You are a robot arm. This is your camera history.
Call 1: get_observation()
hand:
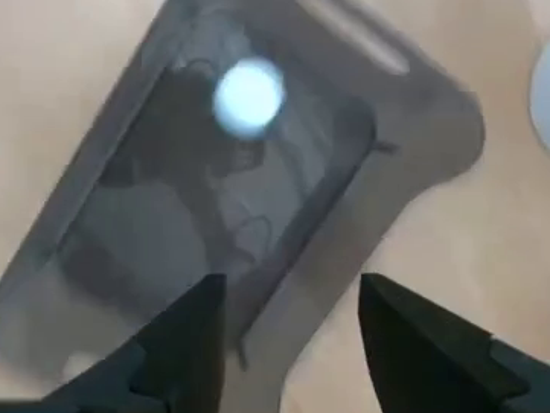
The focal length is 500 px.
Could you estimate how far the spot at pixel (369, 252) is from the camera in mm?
316
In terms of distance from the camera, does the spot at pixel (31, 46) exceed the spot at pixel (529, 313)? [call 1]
no
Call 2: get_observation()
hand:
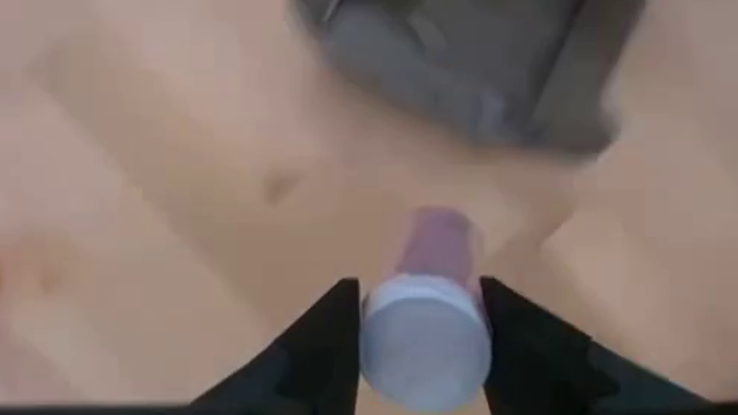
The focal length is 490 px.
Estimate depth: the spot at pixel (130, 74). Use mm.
252
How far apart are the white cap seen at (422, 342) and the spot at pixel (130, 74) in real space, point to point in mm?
229
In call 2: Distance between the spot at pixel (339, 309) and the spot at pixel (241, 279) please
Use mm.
185
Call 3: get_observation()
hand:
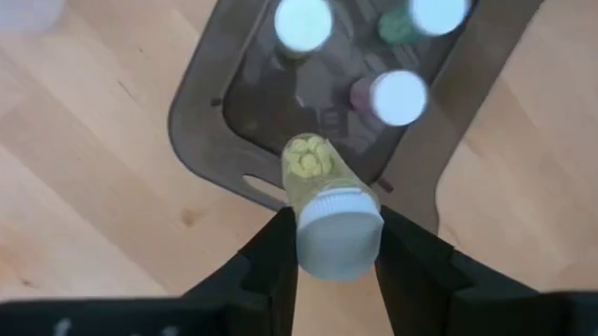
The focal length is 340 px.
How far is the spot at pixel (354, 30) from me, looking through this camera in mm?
222
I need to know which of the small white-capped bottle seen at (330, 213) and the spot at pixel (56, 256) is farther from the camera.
spot at pixel (56, 256)
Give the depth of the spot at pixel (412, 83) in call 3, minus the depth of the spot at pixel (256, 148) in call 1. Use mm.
-116
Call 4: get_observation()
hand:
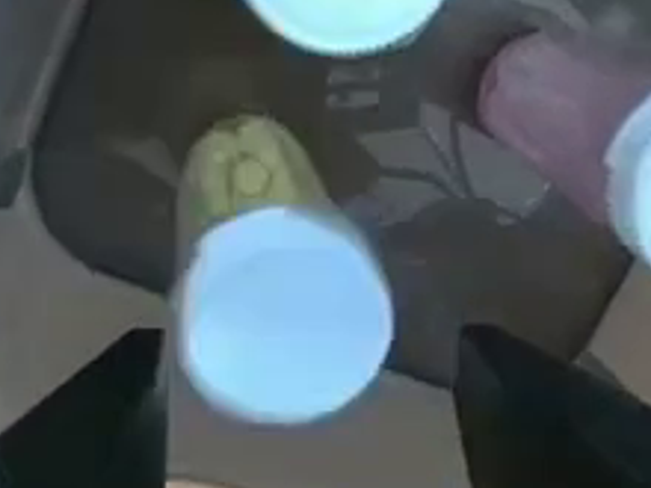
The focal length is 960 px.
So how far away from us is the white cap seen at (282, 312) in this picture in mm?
110
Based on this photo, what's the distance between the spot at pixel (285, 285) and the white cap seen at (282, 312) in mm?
3
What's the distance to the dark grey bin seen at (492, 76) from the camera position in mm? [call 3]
237
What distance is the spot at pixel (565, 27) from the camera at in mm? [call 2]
268
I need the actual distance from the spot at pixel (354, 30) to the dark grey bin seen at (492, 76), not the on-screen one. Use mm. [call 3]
105
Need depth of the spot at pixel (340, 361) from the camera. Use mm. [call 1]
328
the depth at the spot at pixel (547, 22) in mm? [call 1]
314
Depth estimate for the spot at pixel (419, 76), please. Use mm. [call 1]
300
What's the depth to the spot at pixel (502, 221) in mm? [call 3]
264
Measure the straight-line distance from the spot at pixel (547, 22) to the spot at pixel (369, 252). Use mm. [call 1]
176
